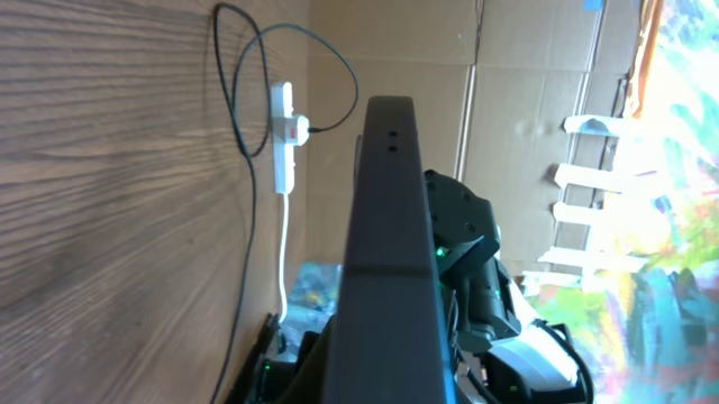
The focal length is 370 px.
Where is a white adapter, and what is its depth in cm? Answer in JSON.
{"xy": [290, 125], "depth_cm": 63.7}
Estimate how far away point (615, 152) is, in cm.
101.0
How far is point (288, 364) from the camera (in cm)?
58.4
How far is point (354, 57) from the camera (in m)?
0.95
